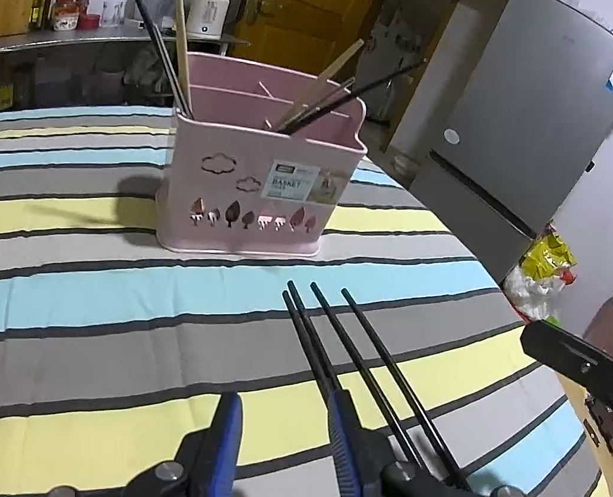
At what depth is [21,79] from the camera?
989 millimetres

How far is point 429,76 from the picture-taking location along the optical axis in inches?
109.26

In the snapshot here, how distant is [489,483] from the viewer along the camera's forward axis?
20.3 centimetres

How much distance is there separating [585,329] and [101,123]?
1972 mm

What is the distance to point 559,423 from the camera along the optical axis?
275 millimetres

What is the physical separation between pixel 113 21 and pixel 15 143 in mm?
1298

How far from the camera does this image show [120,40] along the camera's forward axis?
0.953m

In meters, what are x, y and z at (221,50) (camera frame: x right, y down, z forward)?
(-0.322, -0.820, 1.306)

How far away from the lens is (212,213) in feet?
0.909

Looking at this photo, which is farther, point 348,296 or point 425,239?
point 425,239

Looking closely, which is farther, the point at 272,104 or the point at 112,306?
the point at 272,104

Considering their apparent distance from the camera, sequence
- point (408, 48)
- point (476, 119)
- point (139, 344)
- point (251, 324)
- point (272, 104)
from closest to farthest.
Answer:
point (139, 344)
point (251, 324)
point (272, 104)
point (476, 119)
point (408, 48)

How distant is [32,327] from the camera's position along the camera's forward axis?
6.96 inches

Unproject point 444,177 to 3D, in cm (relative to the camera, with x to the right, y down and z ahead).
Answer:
(49.2, -26.7, 123.7)

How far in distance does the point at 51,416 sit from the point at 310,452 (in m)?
0.149

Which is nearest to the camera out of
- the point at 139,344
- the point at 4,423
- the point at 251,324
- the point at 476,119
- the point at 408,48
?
the point at 4,423

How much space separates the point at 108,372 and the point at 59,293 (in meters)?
0.072

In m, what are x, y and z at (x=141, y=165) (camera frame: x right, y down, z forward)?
(-0.171, -0.094, 0.354)

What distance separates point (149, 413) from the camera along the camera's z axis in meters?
0.170

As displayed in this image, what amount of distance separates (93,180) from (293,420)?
0.937 ft

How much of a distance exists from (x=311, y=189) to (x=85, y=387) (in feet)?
0.706

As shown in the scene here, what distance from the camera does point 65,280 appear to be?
0.213 m
